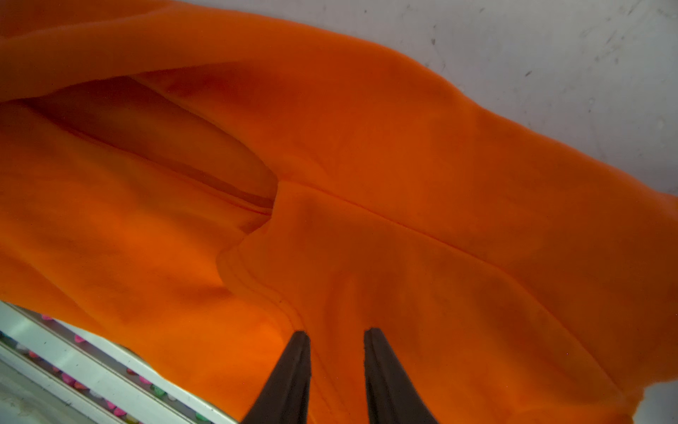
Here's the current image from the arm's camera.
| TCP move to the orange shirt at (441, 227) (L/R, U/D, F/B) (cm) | right by 6; up by 2; forward by 5 |
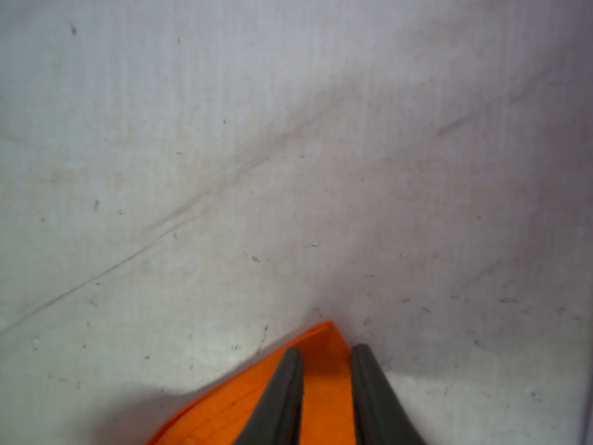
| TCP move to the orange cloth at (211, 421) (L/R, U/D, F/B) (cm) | left by 5; down by 3; back by 1 |
